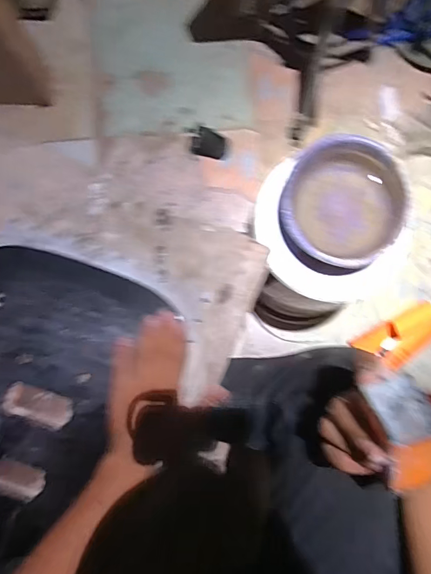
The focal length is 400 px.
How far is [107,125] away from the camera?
1011mm

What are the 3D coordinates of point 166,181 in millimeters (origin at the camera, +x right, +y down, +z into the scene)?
(-115, -259, 1013)

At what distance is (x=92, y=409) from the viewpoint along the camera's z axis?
497 millimetres

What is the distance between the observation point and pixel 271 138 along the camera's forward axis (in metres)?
1.019

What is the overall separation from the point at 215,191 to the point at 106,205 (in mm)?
468

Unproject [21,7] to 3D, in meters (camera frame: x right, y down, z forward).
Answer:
(-0.440, -0.642, 0.986)

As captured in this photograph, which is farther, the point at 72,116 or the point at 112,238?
the point at 72,116

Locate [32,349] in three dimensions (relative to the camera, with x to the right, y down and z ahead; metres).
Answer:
(-0.221, 0.078, 0.515)

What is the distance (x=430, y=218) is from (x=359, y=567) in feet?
2.931

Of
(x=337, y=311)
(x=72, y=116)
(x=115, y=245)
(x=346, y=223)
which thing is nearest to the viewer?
(x=115, y=245)

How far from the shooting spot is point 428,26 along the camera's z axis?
984 millimetres

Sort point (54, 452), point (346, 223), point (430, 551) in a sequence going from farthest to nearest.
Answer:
point (346, 223) > point (54, 452) > point (430, 551)

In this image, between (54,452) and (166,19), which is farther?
(166,19)

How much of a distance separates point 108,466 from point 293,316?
23.95 inches

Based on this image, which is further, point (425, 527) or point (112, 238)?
point (112, 238)

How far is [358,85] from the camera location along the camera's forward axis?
1042 mm

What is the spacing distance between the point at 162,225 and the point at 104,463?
12.51 inches

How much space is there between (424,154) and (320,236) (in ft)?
1.893

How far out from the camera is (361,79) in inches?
40.98

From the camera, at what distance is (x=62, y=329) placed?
1.697 feet

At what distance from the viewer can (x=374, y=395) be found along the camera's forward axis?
0.842ft

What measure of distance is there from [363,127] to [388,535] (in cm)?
95.0

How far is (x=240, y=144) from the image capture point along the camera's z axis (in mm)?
1026
